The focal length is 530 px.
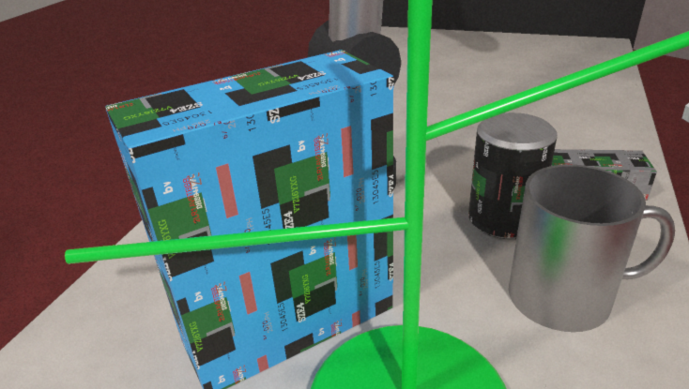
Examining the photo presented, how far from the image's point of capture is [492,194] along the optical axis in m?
0.516

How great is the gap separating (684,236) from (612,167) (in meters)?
0.098

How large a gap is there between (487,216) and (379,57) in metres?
0.192

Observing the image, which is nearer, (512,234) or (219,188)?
(219,188)

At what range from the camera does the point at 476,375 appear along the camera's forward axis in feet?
1.275

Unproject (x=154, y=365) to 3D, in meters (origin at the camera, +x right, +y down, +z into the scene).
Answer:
(-0.154, 0.138, 0.429)

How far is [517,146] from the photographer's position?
1.578 ft

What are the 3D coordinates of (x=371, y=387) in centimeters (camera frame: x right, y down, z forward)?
(1.9, 14.1, 38.4)

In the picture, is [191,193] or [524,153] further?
[524,153]

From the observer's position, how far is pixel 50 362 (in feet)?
1.434

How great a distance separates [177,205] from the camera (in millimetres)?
313

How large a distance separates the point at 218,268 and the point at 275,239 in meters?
0.089

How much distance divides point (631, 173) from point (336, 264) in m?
0.362

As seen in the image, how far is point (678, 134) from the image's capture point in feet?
7.947

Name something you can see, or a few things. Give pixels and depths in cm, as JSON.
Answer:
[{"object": "box", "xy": [266, 179], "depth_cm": 33.6}, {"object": "can", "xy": [507, 169], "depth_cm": 49.4}, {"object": "mug", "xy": [575, 254], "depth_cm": 39.4}]

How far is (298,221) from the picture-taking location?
366mm

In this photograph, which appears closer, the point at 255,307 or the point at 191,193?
the point at 191,193

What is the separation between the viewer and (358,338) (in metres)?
0.423
